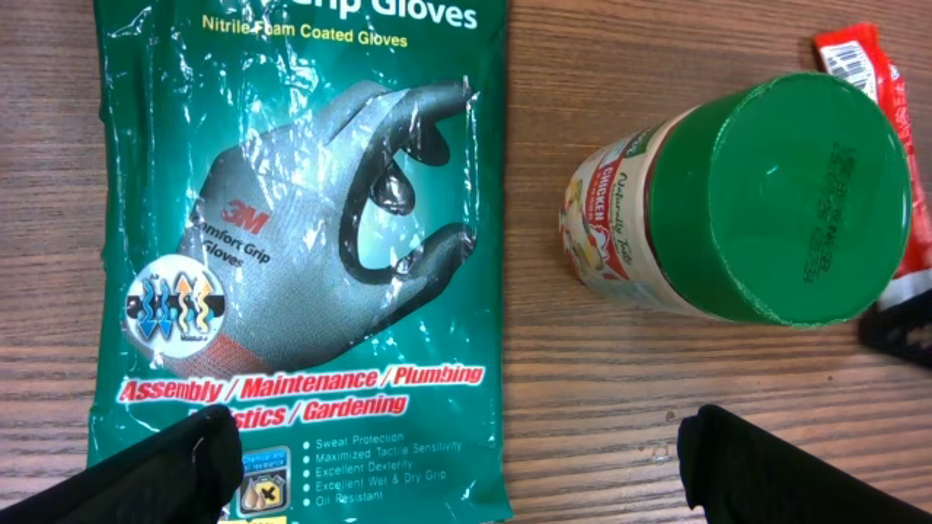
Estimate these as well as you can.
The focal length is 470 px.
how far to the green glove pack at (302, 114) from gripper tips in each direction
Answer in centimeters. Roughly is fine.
left: 5 / up: 5 / forward: 9
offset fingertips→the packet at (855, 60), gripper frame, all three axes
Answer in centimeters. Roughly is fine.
right: 18 / up: 6 / forward: 17
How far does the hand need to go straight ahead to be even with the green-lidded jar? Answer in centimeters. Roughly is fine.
4
